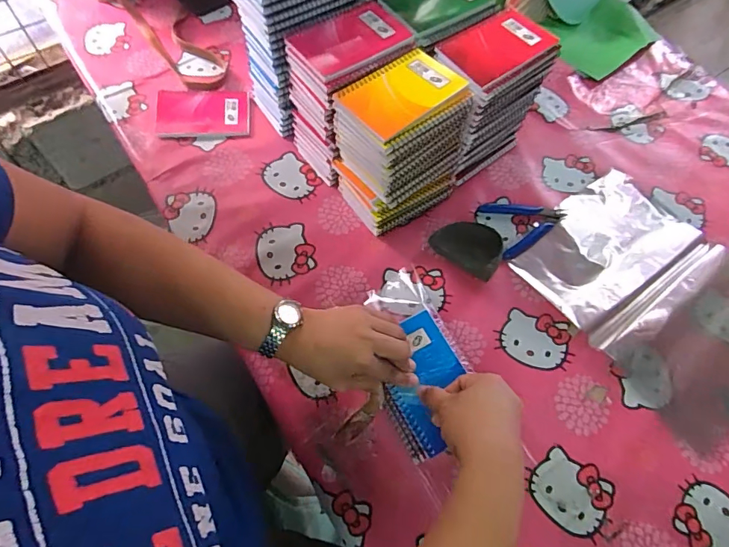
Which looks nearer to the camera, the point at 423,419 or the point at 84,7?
the point at 423,419

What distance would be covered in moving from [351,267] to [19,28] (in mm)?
807

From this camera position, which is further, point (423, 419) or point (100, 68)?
point (100, 68)

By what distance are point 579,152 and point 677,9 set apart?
0.95 meters

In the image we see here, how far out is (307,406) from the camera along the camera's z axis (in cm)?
49.0

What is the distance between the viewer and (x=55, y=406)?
8.29 inches

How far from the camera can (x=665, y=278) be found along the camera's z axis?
0.58 metres

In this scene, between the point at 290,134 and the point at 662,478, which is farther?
the point at 290,134

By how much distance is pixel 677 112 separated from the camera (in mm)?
729

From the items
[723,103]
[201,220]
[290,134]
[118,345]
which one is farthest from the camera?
[723,103]

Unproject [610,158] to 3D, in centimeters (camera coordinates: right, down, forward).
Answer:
(37.5, -17.5, 67.2)

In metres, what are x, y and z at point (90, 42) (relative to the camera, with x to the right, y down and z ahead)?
(-0.450, -0.377, 0.721)

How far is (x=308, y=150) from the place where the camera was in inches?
24.87

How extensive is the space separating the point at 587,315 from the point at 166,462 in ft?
1.63

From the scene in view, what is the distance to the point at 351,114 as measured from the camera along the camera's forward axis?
1.515ft

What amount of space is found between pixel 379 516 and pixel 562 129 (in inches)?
24.24

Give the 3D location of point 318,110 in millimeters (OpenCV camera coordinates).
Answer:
(-56, -198, 535)

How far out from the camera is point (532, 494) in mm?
461

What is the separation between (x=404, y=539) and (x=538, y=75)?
54.6 cm

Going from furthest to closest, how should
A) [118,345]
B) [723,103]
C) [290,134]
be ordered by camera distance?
1. [723,103]
2. [290,134]
3. [118,345]

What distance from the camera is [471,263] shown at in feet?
1.84

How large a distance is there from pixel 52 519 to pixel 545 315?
517mm

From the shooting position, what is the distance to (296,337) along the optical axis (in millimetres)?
418
